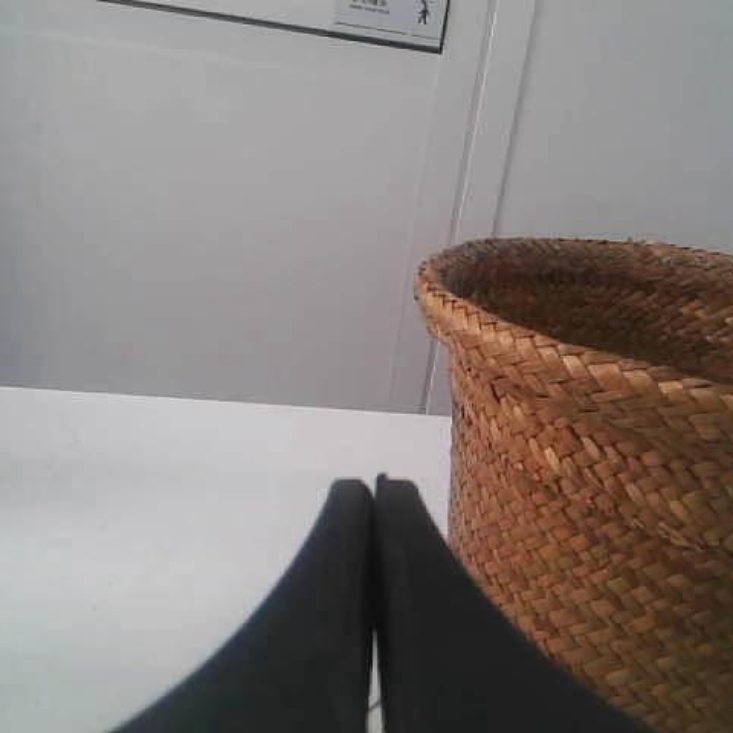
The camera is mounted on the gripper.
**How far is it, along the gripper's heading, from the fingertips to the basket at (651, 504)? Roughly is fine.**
11 centimeters

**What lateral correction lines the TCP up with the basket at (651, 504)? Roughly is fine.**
Right: 9 centimeters

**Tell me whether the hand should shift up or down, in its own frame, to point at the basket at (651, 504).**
Down

